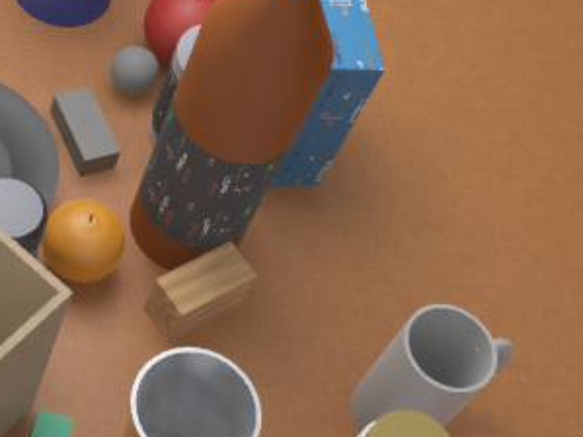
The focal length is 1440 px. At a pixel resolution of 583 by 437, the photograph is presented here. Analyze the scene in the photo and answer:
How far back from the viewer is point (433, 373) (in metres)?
1.073

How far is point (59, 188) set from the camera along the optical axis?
3.594 ft

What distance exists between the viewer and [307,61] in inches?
35.38

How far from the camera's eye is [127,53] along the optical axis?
1.135 m

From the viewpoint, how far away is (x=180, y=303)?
1021 mm
